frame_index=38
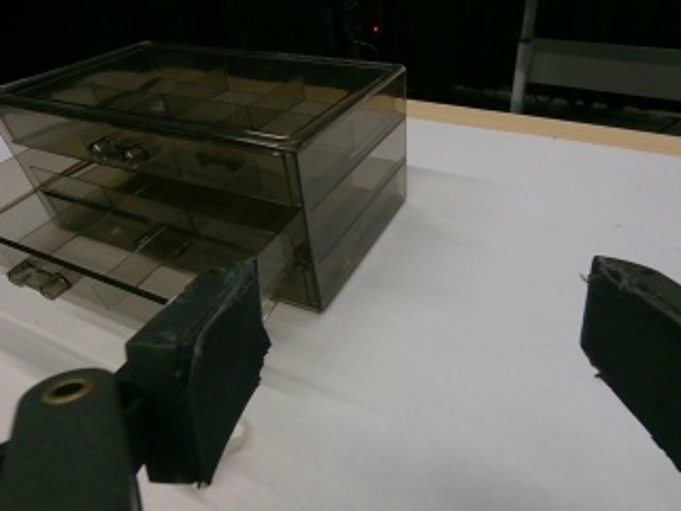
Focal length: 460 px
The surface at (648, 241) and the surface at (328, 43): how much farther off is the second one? About 62.2 inches
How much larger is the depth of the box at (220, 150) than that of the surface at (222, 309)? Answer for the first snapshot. About 6.0 inches
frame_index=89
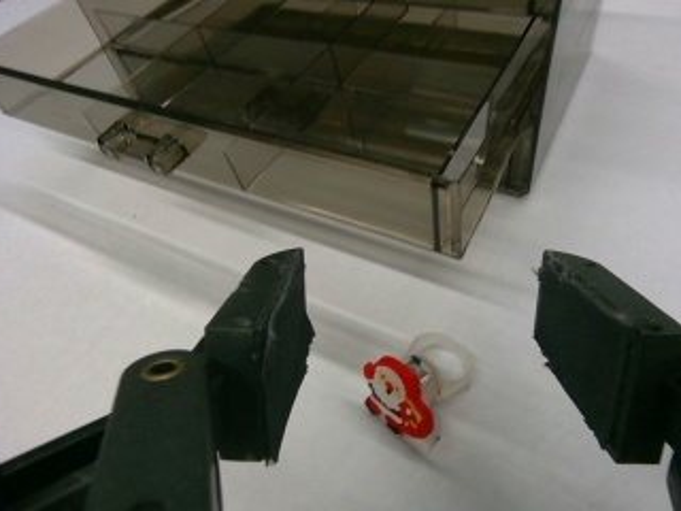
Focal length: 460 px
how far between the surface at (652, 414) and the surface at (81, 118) About 8.0 inches
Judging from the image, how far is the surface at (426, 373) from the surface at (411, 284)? About 1.8 inches
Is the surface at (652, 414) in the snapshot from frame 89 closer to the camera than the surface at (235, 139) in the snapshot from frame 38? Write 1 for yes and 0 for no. 1
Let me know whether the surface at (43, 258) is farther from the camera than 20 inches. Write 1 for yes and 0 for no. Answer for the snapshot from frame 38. 0
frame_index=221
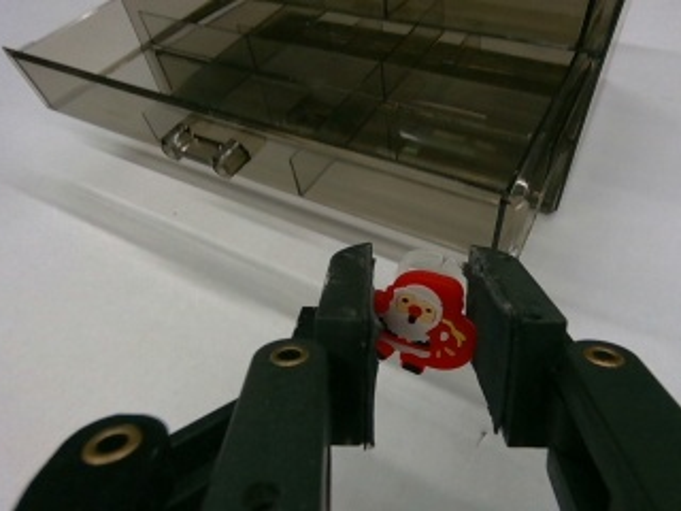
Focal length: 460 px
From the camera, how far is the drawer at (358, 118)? About 8.3 inches
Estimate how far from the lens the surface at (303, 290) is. About 7.3 inches
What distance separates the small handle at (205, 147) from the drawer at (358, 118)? About 2.9 inches
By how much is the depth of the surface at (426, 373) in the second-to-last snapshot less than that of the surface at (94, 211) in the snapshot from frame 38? 7.8 inches
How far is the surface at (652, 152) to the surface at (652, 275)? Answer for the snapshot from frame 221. About 3.2 inches
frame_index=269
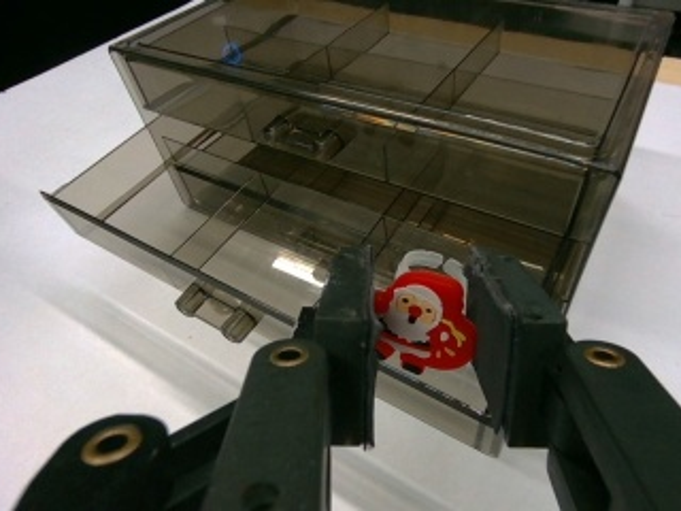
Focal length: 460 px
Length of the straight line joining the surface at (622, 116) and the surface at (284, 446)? About 6.0 inches
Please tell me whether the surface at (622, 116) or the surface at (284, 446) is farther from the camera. The surface at (622, 116)
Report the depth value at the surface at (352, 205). About 8.3 inches
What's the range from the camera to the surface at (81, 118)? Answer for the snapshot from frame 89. About 7.3 inches
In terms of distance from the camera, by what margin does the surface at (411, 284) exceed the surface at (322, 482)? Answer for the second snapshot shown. About 1.5 inches
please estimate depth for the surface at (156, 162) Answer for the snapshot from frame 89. About 6.1 inches
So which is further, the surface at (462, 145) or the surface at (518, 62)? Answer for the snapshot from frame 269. The surface at (518, 62)
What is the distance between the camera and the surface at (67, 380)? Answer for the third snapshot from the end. About 6.5 inches
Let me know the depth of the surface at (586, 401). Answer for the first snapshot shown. About 8.2 inches
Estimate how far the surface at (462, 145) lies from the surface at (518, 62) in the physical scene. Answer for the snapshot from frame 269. About 4.8 inches
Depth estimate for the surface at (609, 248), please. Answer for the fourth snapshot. About 9.4 inches
